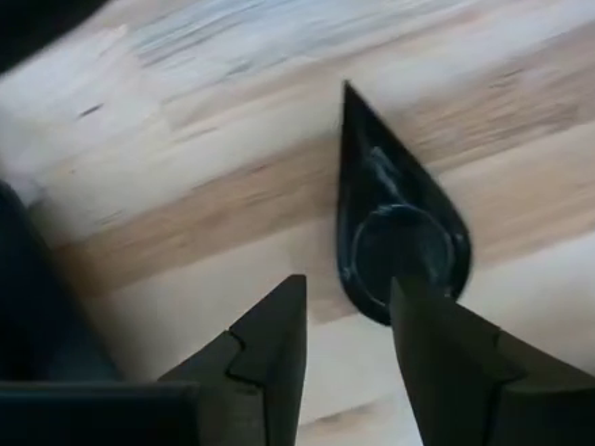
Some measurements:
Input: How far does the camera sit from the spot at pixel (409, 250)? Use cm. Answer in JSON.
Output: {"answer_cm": 15.4}
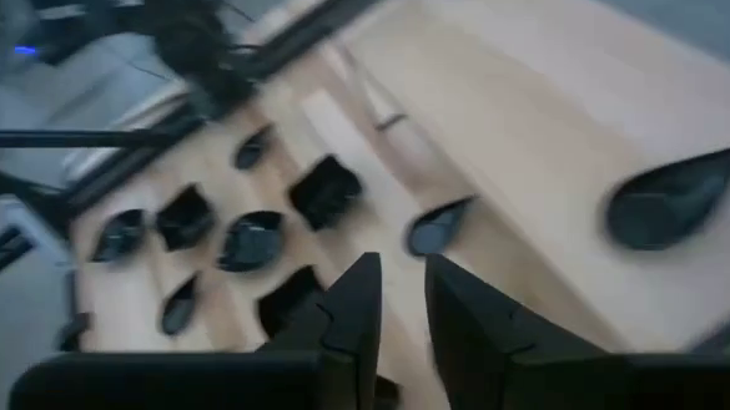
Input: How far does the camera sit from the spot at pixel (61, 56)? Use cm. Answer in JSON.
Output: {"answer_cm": 43.9}
